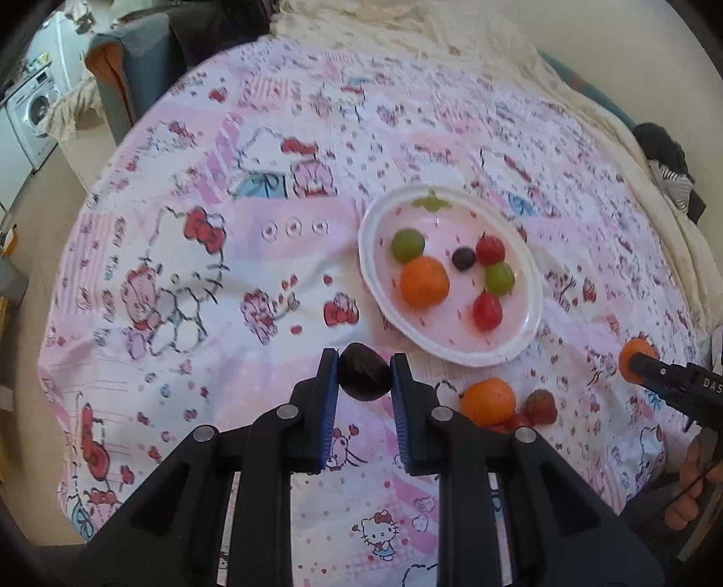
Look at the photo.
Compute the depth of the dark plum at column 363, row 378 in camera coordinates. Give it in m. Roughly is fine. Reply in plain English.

Estimated at 0.11 metres.

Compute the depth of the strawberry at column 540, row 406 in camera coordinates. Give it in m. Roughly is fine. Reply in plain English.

Estimated at 0.19 metres.

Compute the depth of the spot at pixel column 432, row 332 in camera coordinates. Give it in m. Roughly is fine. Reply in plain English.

Estimated at 0.23 metres.

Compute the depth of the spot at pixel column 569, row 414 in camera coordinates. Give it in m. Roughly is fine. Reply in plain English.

Estimated at 0.20 metres.

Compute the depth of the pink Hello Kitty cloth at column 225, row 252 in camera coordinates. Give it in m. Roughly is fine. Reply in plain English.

Estimated at 0.20 metres.

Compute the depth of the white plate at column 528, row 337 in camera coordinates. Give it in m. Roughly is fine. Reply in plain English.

Estimated at 0.22 metres.

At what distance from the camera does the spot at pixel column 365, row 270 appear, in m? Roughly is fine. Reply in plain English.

The depth is 0.21 metres.

